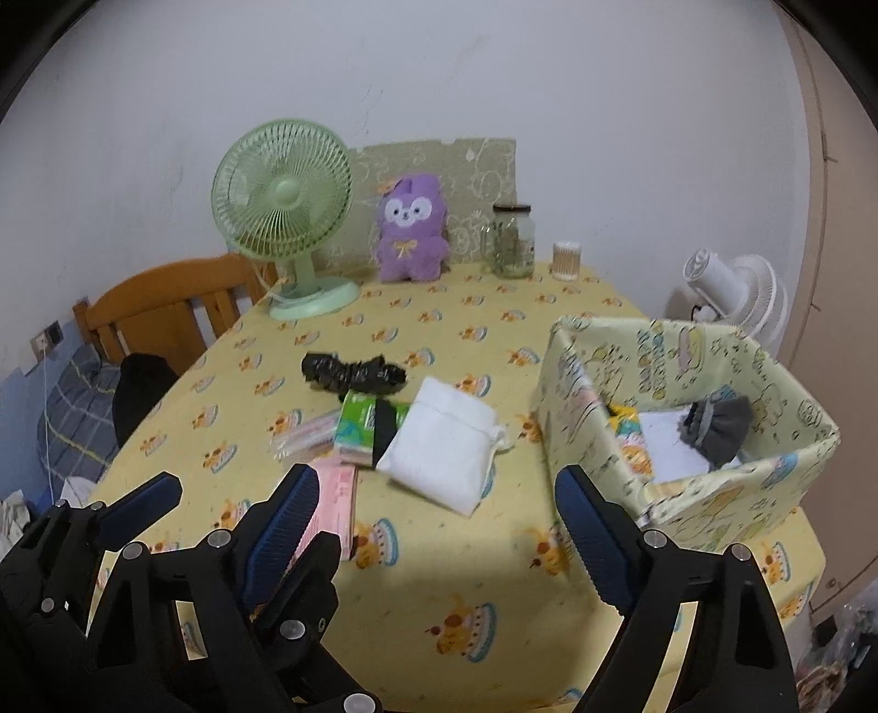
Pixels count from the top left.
Prompt: Counting pixel columns from the left edge, does the grey pouch near (719, 420) sit in a higher-numbered column than the white pouch near (445, 447)? Format: JSON
Response: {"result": "yes"}

Prompt: If a robot that mixes up left and right were told to grab the one on the right in this view, which of the grey pouch near (719, 420) or the green tissue pack would it grab? Format: JSON
Response: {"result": "the green tissue pack"}

